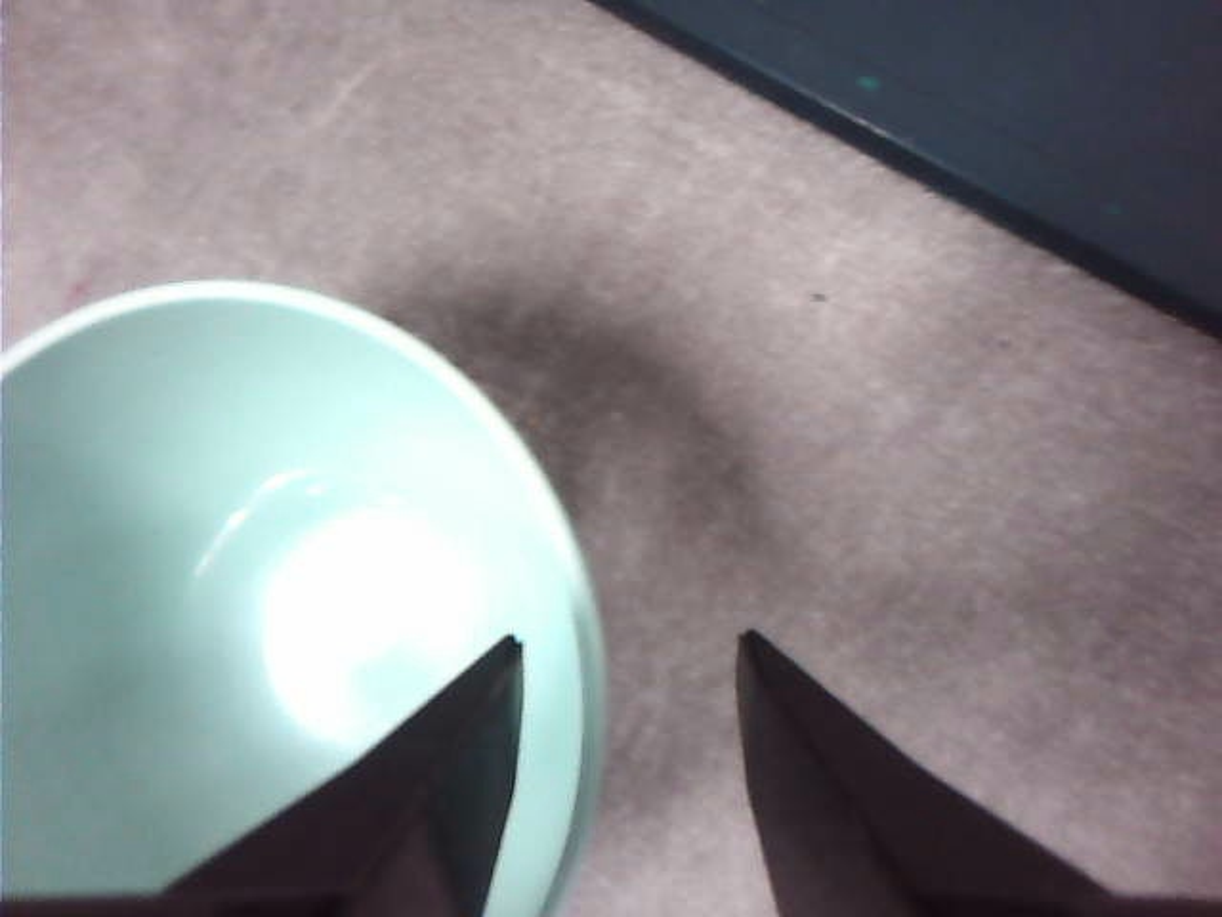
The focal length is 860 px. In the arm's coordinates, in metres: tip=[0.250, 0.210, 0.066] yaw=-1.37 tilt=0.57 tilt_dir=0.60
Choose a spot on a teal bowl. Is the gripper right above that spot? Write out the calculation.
Teal bowl: pixel (277, 524)
Going straight down, the gripper lands at: (680, 644)
Gap right in the image ~ -0.079 m
Gap up in the image ~ 0.022 m
Image right, in the arm's axes = (cos(yaw), sin(yaw)) = (cos(-1.37), sin(-1.37)) = (0.199, -0.980)
Image up, in the arm's axes = (-sin(yaw), cos(yaw)) = (0.980, 0.199)
Move = gap right * image right + gap up * image up = -0.079 * (0.199, -0.980) + 0.022 * (0.980, 0.199) = (0.006, 0.082) m
Goal = tip + move = (0.250, 0.210) + (0.006, 0.082) = (0.256, 0.292) m
Length of the move = sqrt(0.006**2 + 0.082**2) = 0.082 m
Lined up (within 0.02 m)? 0.082 >= 0.02, so no
